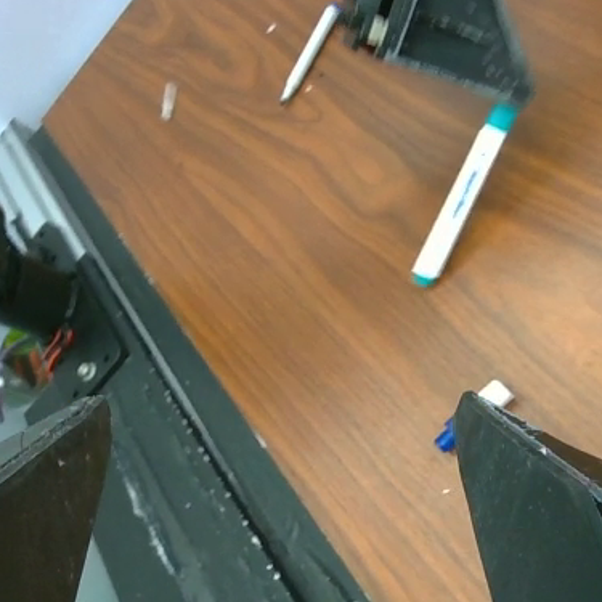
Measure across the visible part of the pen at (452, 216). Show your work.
True span ≈ 10.7 cm
Endpoints: (419, 285), (507, 105)
Apparent span = √((507 − 419)² + (285 − 105)²) = 200 px
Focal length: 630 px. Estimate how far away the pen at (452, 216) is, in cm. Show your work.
Depth = focal length × true span ÷ apparent span = 630 × 10.7 ÷ 200 = 33.7 cm
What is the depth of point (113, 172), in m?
0.588
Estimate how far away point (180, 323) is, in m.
0.480
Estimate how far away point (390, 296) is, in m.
0.385
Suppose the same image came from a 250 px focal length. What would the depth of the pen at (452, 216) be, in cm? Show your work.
Depth = focal length × true span ÷ apparent span = 250 × 10.7 ÷ 200 = 13.4 cm
